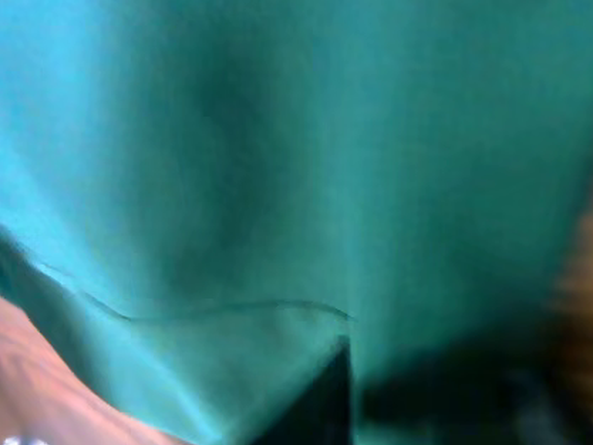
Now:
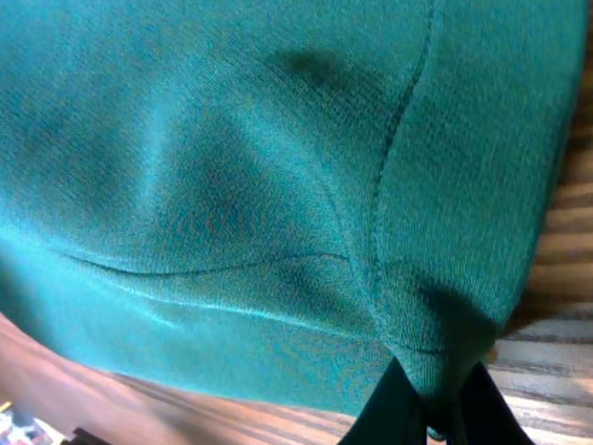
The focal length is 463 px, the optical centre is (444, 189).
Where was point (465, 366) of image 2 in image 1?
on the gripper
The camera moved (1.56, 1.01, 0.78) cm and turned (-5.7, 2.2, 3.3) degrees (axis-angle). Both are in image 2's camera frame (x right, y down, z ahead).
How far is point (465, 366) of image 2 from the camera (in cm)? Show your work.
Same point in image 1: it moves with the camera, so can't triangulate
Depth by eye ≈ 7.6 cm
